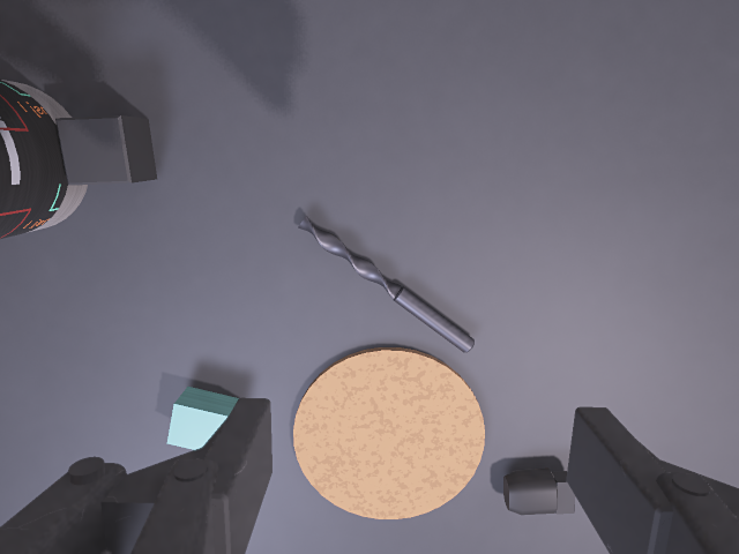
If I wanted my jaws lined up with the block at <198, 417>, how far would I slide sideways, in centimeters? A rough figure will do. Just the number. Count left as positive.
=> 9
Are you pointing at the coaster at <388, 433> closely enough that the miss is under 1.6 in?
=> nope
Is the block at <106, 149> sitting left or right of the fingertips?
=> left
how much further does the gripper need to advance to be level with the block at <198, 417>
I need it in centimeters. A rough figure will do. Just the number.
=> 12
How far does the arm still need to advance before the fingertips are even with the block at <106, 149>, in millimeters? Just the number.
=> 105
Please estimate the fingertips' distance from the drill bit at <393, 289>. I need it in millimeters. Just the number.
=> 126
